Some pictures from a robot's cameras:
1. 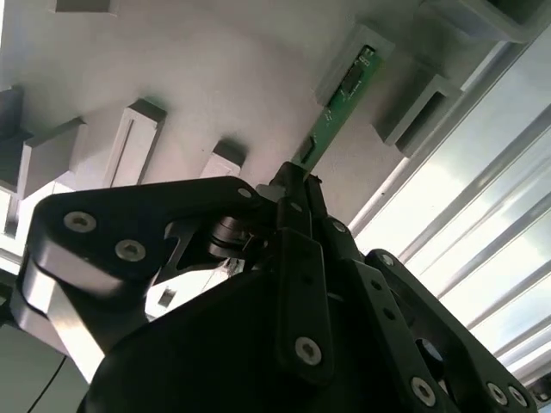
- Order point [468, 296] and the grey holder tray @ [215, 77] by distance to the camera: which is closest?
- The grey holder tray @ [215, 77]
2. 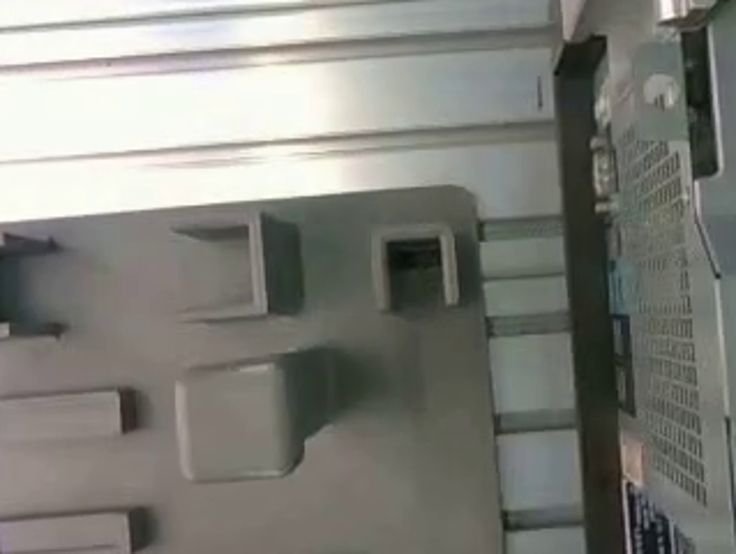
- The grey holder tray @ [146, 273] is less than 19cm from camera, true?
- No
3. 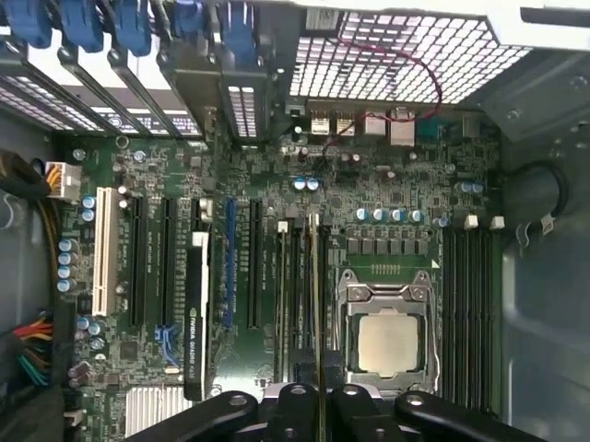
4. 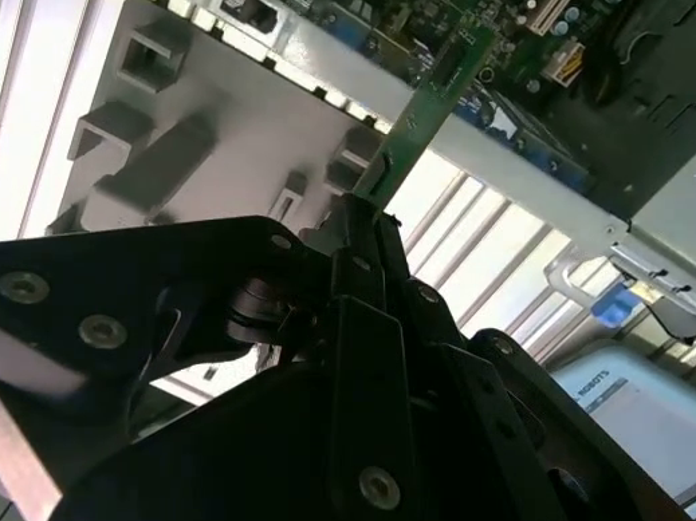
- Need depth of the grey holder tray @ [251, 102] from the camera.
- 36.6cm
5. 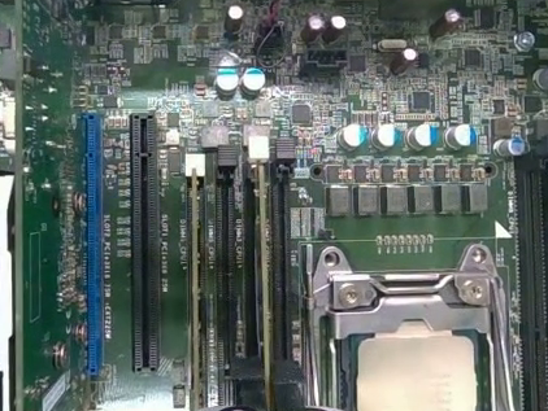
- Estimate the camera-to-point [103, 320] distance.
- 18.2cm
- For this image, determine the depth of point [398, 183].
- 19.6cm
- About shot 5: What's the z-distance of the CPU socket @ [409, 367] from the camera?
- 19.0cm
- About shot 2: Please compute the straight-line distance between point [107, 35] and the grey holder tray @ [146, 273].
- 10.1cm
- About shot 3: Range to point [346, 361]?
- 25.9cm
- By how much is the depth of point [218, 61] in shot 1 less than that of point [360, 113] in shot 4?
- 20.9cm
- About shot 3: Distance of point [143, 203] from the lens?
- 25.5cm
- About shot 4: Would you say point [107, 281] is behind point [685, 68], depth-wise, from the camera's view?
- No
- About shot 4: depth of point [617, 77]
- 27.8cm
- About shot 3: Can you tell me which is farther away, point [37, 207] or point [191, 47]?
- Point [37, 207]
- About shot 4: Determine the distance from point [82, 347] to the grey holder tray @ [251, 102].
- 32.1cm
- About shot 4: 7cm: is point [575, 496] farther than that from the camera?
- Yes
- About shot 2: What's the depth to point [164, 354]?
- 37.6cm
